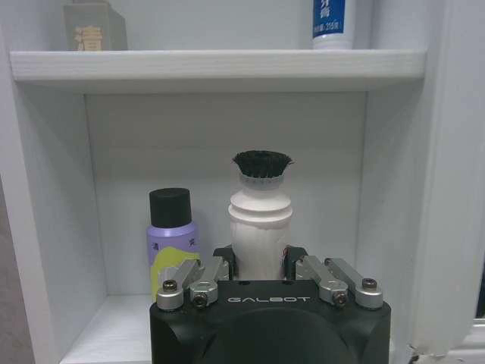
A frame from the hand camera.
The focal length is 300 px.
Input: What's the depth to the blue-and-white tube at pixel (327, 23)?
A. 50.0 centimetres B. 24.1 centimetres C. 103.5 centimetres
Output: B. 24.1 centimetres
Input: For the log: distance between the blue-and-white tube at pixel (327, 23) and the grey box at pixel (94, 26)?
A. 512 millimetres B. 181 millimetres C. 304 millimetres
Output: B. 181 millimetres
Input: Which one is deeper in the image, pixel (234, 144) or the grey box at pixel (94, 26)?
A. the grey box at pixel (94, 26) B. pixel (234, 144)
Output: B. pixel (234, 144)
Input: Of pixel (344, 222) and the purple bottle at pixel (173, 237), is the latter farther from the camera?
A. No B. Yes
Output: A. No
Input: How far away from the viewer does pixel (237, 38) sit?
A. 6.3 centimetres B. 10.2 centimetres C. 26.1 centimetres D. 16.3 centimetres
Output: C. 26.1 centimetres
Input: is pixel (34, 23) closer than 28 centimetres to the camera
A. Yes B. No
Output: A. Yes
